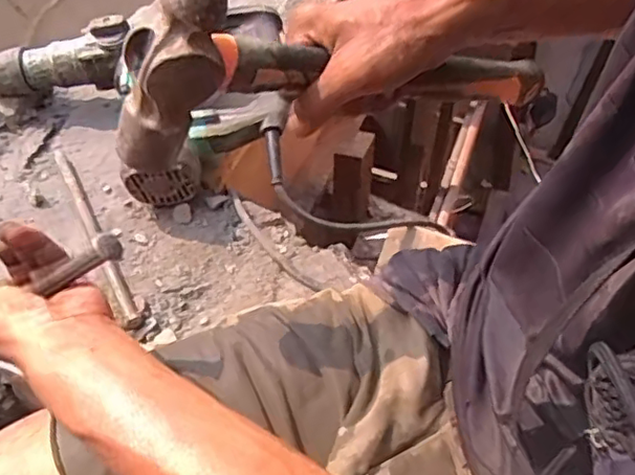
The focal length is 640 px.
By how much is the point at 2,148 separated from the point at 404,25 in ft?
1.932

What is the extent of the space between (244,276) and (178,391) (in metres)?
0.313

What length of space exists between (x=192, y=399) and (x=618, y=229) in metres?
0.229

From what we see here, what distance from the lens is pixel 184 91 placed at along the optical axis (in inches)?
13.58

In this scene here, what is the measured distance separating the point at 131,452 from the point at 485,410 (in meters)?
0.194

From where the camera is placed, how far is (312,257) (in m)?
0.676

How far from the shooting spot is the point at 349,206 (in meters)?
1.192

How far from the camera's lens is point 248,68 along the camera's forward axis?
0.369m

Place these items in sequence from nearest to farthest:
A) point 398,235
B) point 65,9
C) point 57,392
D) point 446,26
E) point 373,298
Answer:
point 57,392, point 446,26, point 373,298, point 398,235, point 65,9

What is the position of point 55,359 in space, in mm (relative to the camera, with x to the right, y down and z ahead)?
(-149, 69, 362)

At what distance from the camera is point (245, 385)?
17.15 inches

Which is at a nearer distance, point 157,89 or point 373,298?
point 157,89

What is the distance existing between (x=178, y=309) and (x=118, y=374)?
0.922 ft

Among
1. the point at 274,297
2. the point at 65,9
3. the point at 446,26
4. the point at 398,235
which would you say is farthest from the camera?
the point at 65,9

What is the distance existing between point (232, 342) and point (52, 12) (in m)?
0.906

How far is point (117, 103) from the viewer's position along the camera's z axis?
817 mm

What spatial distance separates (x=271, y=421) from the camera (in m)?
0.421

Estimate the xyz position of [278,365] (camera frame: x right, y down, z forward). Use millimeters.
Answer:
(-28, 91, 454)

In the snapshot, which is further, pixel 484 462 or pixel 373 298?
pixel 373 298

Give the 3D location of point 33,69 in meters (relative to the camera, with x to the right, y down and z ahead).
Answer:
(-0.342, -0.202, 0.767)

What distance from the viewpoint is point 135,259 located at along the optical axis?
668 mm

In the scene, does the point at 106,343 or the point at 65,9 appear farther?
the point at 65,9

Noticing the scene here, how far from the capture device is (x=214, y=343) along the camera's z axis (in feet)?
1.516
